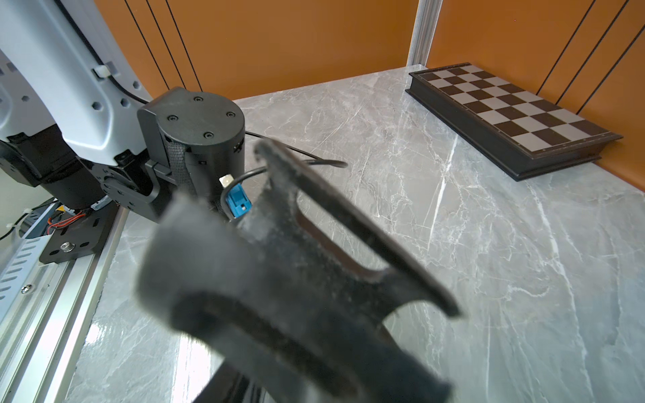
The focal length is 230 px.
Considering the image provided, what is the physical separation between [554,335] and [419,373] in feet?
0.83

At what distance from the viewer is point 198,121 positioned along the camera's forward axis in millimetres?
160

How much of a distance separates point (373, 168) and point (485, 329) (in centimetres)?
23.4

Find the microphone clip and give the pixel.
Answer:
[279, 279]

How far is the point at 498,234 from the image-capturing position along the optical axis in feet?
0.91

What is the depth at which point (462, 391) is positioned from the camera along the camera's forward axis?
18.6cm

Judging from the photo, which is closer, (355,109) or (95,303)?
(95,303)

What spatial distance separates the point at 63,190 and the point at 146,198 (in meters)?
0.21

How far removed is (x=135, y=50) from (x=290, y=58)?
1.128 ft

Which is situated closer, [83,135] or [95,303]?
[83,135]

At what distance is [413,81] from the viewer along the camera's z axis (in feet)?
1.68

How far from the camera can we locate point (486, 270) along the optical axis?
25.0cm

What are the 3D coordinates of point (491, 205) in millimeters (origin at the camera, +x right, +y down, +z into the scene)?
(240, 11, 308)

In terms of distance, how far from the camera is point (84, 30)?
0.461ft

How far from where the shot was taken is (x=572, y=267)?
24.7 cm

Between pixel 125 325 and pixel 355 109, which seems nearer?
pixel 125 325

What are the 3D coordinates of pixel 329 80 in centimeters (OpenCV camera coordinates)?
(4.1, -31.3, 65.4)

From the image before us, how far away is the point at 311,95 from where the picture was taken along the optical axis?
55.8 centimetres
